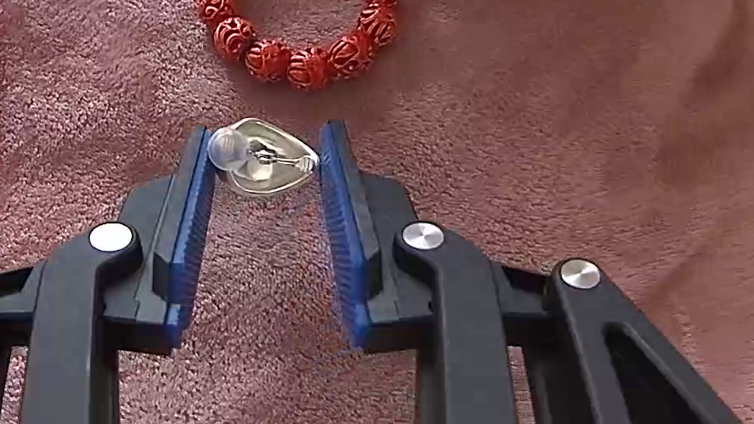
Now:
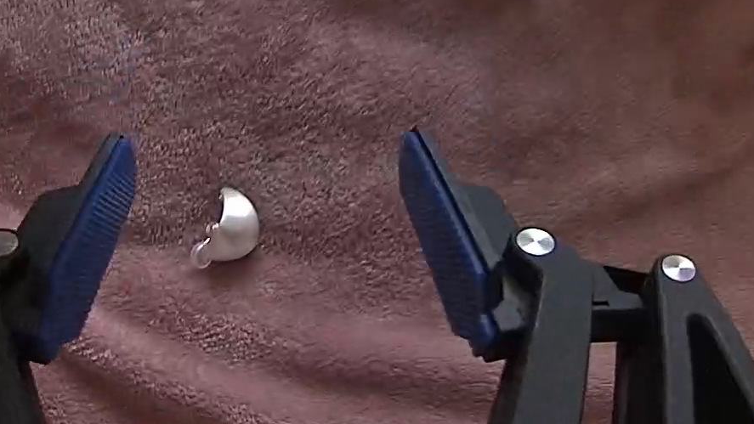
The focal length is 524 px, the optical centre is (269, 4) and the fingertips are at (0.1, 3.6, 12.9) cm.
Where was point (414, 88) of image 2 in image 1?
[256, 275]
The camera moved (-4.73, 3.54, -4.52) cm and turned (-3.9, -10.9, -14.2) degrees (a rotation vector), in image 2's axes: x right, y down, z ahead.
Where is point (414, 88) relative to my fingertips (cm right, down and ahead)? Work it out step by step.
Same point in image 1: (256, 275)
Lens distortion: too large to triangulate
Depth by eye ≈ 18.0 cm
Right of the camera ≈ 5.2 cm
Down from the camera ≈ 3.0 cm
From the fingertips = (right, down, depth) - fingertips = (5.2, 3.0, 18.0) - (0.1, 3.6, 12.9) = (5.1, -0.6, 5.1) cm
Between the fingers? no
